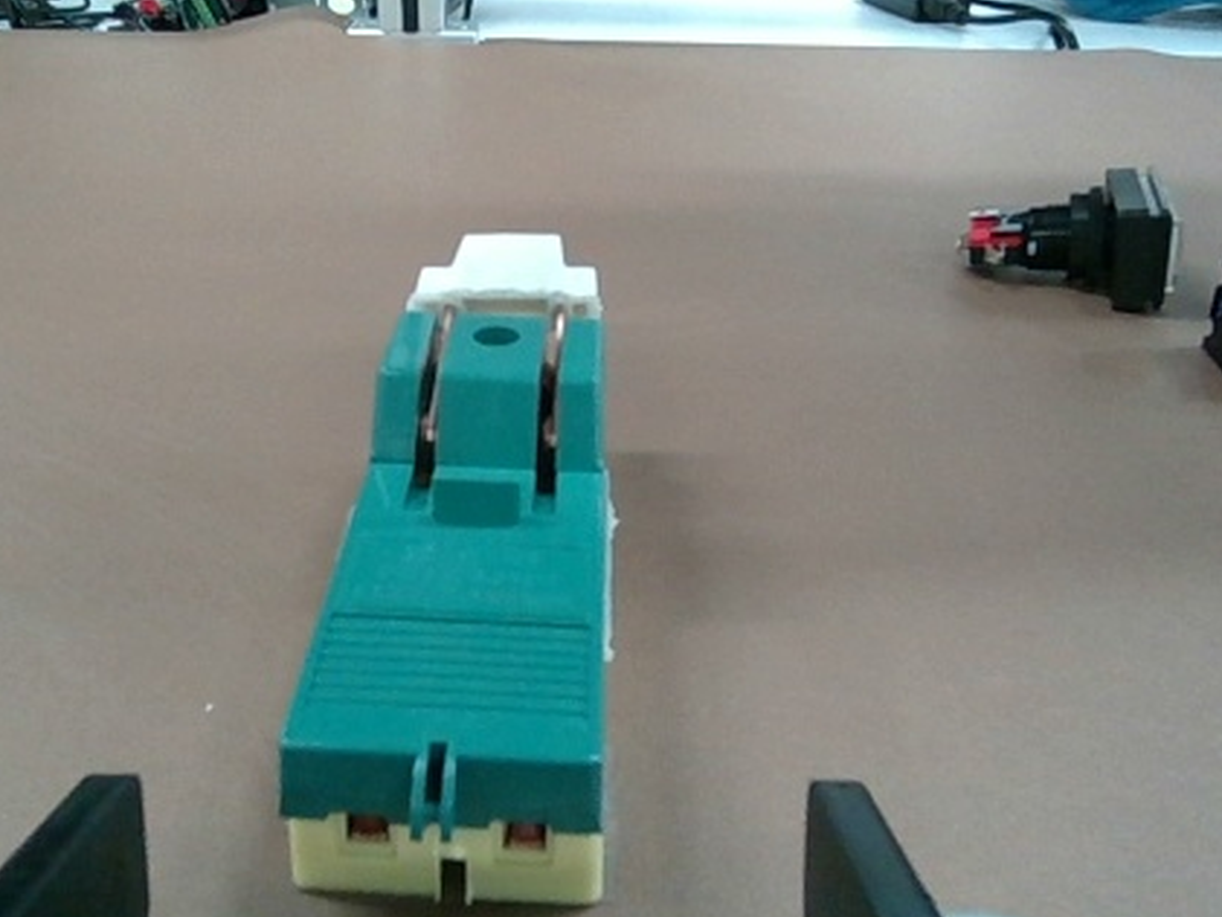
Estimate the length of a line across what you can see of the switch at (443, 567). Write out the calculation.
True size ≈ 4.3 cm
Endpoints: (336, 563), (611, 574)
Apparent size = √((611 - 336)² + (574 - 563)²) = 275 px
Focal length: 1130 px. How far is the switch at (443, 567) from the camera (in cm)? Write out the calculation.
Distance = focal length × true size / apparent size = 1130 × 4.3 / 275 = 17.7 cm
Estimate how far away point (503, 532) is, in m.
0.185
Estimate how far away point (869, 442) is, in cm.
27.6
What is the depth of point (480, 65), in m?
0.641
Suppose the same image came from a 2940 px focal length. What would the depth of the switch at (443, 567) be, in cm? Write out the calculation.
Distance = focal length × true size / apparent size = 2940 × 4.3 / 275 = 46.0 cm
